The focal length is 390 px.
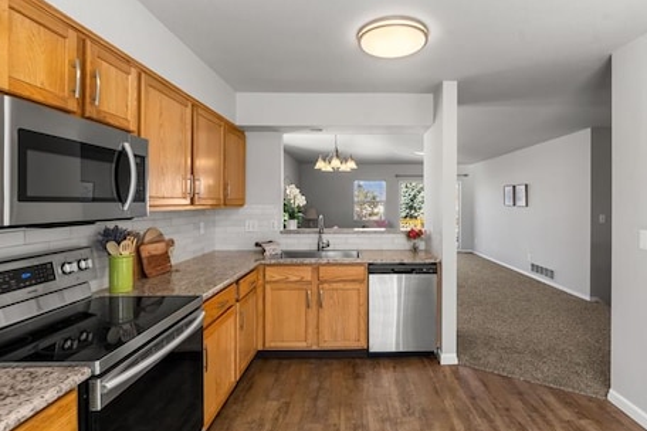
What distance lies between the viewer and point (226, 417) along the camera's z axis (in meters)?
2.62

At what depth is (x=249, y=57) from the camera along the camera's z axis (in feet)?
9.47

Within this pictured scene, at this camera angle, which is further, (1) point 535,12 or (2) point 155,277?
(2) point 155,277

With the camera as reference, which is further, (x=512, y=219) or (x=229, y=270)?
(x=512, y=219)

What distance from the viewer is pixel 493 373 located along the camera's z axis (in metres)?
3.07

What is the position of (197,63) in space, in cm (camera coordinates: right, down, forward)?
(-89, -111, 294)

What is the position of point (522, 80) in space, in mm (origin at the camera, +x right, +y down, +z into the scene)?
(1691, -1146, 3150)

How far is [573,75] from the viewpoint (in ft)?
9.84

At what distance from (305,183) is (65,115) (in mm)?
8915

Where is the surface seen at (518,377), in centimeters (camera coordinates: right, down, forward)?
(155, 128, 298)

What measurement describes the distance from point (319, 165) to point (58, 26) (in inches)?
216

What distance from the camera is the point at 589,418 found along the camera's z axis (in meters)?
2.37

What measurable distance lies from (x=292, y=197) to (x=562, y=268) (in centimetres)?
431

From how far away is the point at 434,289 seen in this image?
11.0 ft

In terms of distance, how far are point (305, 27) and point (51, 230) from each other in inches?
67.2

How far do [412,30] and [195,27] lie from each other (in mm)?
1307

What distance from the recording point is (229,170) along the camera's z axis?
141 inches

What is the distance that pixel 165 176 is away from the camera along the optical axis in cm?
246

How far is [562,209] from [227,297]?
5.30 m

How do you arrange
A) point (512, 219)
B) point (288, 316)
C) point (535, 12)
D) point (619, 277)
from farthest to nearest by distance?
point (512, 219) > point (288, 316) > point (619, 277) > point (535, 12)

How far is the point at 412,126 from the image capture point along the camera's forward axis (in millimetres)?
3739

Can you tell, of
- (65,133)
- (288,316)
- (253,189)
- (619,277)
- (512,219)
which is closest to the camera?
(65,133)
